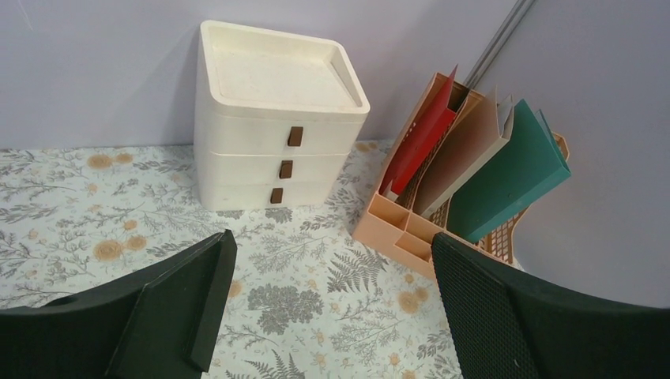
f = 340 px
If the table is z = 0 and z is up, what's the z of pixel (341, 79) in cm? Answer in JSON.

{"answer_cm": 24.4}

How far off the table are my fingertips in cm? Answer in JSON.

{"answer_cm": 43.6}

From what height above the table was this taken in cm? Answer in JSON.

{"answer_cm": 55.2}

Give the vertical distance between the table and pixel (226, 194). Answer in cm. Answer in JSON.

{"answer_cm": 4.9}

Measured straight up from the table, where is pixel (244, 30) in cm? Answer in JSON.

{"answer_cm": 27.8}

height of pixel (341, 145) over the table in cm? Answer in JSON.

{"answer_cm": 17.6}

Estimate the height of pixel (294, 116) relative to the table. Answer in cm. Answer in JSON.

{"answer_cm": 23.7}

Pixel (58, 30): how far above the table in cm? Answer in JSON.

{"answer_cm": 23.3}

